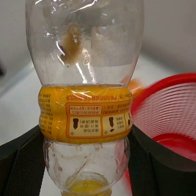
In three-dimensional space, how far apart are the spot at [108, 150] and the orange-labelled bottle at pixel [83, 115] (mm)? Tell me briefly. approx 25 mm
Where along the depth axis is the spot at [17, 25], counting from the camera (mm)? Tell me briefly. It's roughly 641 mm from the lens.
Depth estimate for the spot at [99, 134], please. In mm, please. Tell me briefly. 99 mm or so.
From the camera, how far is the orange-labelled bottle at pixel [83, 115] (mm)? Tell me briefly. Somewhere near 98 mm.
How far does the spot at [163, 140] lie from the point of view of this shot (mm)? Tell me briefly. I'd say 478 mm.
Do you think the spot at [35, 118] or the spot at [162, 167] is closer to the camera? Tell me briefly. The nearer one is the spot at [162, 167].
Range to the spot at [140, 193] (mm)? Tell me briefly. Estimated at 98 mm.
Estimate the distance from the camera to the spot at [108, 150]. In mm, please. Tell me briefly. About 105 mm.
